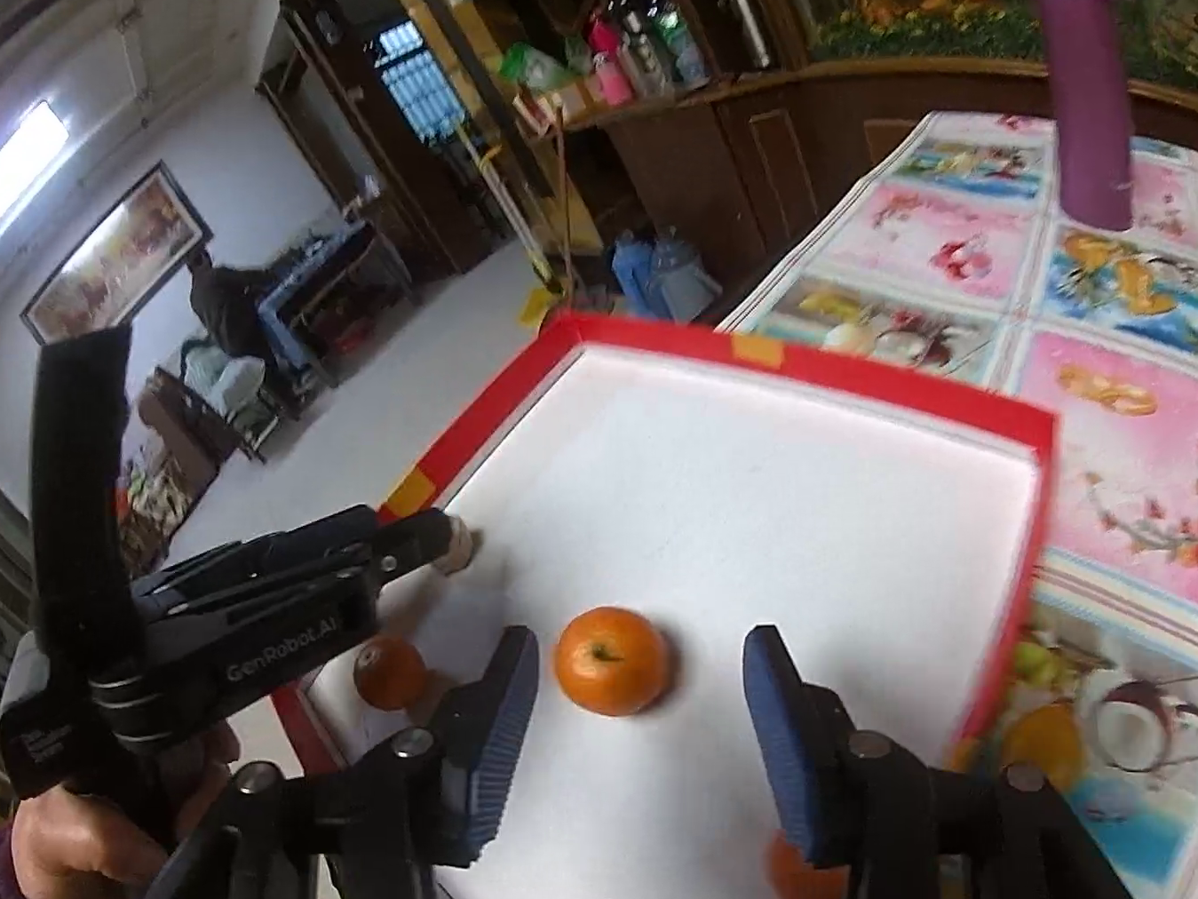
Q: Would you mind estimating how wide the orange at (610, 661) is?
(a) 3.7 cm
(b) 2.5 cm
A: a
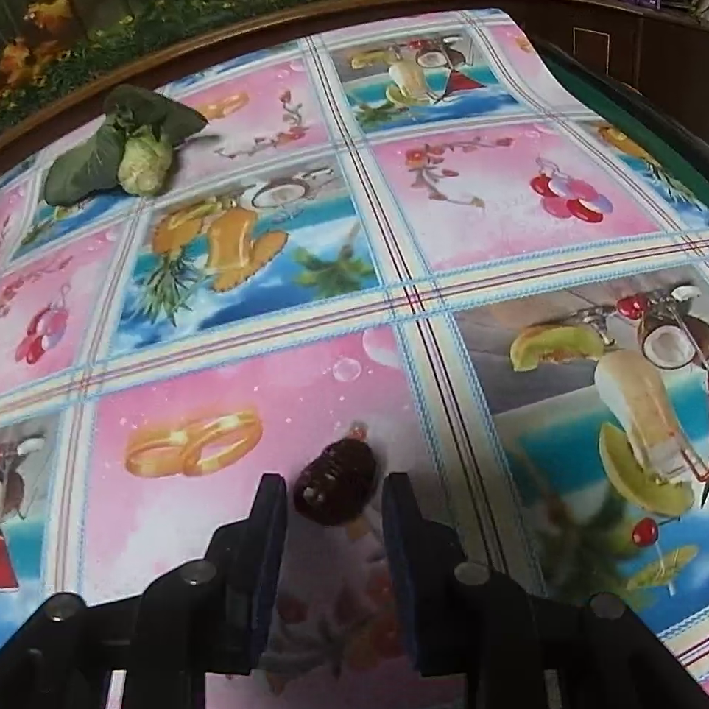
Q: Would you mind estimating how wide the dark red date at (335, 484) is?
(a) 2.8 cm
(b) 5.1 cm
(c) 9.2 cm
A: a
